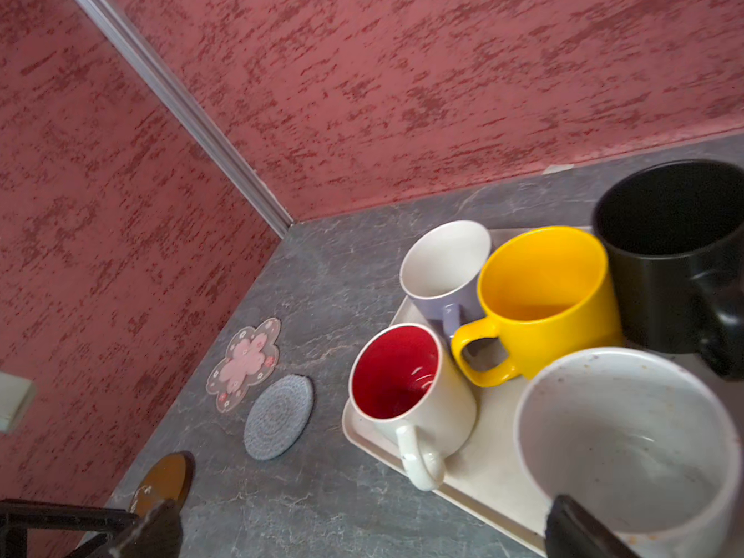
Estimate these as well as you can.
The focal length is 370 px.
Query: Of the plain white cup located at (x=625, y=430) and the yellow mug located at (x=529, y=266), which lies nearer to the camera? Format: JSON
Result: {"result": "plain white cup"}
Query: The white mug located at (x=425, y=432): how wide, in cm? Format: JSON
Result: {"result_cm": 7.4}
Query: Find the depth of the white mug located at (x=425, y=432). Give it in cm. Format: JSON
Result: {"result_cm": 27.9}
